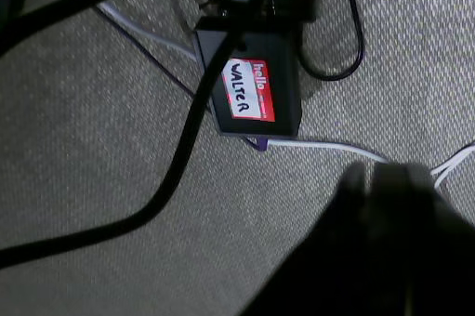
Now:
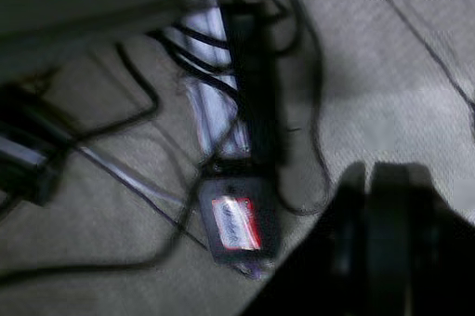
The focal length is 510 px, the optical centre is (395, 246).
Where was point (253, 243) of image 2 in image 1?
[266, 114]
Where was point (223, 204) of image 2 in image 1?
[232, 63]
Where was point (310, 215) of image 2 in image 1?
[337, 83]
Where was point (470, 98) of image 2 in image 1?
out of view
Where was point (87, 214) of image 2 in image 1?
[63, 44]
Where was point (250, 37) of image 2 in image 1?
out of view
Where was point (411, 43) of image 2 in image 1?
out of view
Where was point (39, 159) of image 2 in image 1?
out of view
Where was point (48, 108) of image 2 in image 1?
out of view
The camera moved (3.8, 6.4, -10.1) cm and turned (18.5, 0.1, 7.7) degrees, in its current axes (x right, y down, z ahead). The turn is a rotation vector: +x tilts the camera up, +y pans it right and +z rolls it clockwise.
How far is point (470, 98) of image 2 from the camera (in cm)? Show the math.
Same point in image 1: out of view, so can't triangulate
Depth by eye ≈ 70.9 cm
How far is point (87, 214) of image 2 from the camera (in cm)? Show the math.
Same point in image 1: (63, 44)
Lens distortion: small
Corrected for the turn = (63, 44) rotated by (-18.5, -0.1, -7.7) degrees = (69, 260)
Disparity in y = 260 − 214 = 46 px
Pixels from centre = 260 − 246 = 14 px
Depth = (focal length × move down − pixels from centre × move ahead) / disparity = (510 × 6.4 − 14 × (-10.1)) / 46 = (3264 − (-141.4)) / 46 = 3405.4 / 46 = 74.0 cm
